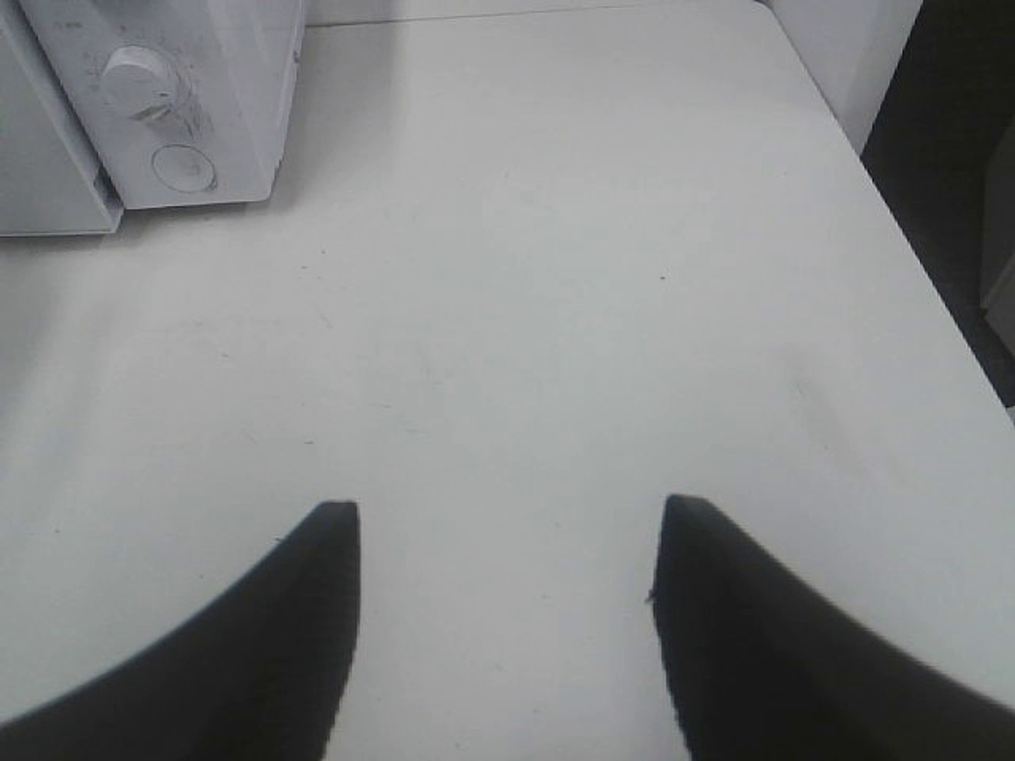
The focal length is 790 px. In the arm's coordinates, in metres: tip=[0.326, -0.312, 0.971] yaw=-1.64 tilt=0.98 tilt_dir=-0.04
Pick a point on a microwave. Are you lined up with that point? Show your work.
Microwave: pixel (205, 95)
Where the gripper would land if lowered straight down: below the picture
Error right in the picture ≈ -0.172 m
Error up in the picture ≈ 0.336 m
Picture right, in the arm's axes = (cos(yaw), sin(yaw)) = (cos(-1.64), sin(-1.64)) = (-0.069, -0.998)
Picture up, in the arm's axes = (-sin(yaw), cos(yaw)) = (0.998, -0.069)
Move = error right × picture right + error up × picture up = -0.172 × (-0.069, -0.998) + 0.336 × (0.998, -0.069) = (0.347, 0.148) m
New position = tip + move = (0.326, -0.312) + (0.347, 0.148) = (0.673, -0.164) m
Length of the move = √(0.347² + 0.148²) = 0.377 m
Lined up (within 0.02 m)? 0.377 ≥ 0.02, so no
